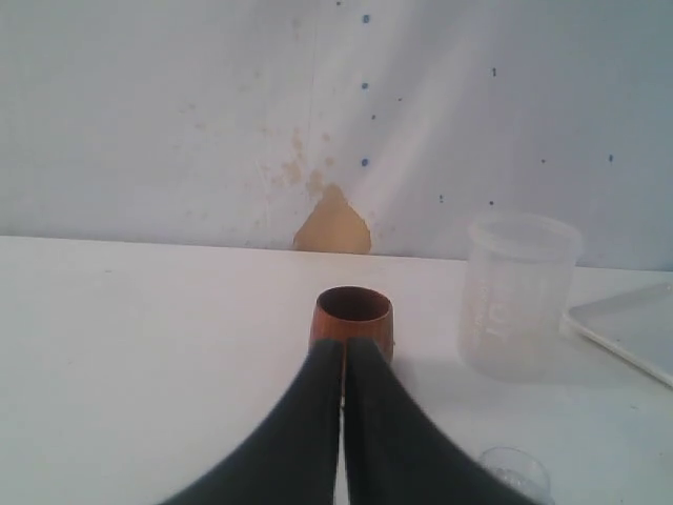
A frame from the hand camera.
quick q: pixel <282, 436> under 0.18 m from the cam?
Yes
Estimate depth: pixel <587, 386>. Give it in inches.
Around 19.2 in.
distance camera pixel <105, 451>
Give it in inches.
About 14.6 in.
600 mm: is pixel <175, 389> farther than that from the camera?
No
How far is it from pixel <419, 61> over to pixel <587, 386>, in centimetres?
42.6 cm or so.
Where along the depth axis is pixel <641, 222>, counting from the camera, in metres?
Close to 0.751 m.
